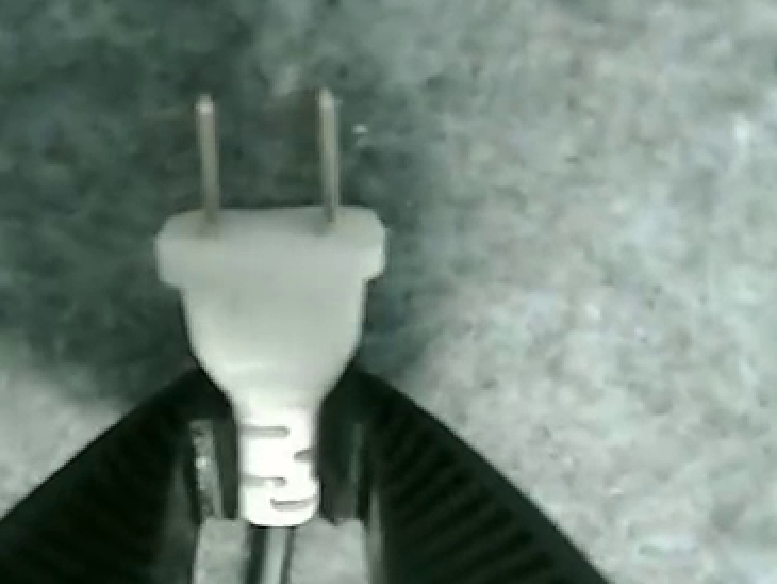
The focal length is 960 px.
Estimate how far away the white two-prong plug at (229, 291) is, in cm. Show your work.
Real size ≈ 2.3 cm
Opposite edges: (157, 271), (360, 327)
Apparent size = √((360 - 157)² + (327 - 271)²) = 211 px
Depth = focal length × real size / apparent size = 960 × 2.3 / 211 = 10.5 cm
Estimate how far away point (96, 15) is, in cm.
10.1
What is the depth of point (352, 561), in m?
0.123
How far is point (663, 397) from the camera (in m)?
0.117
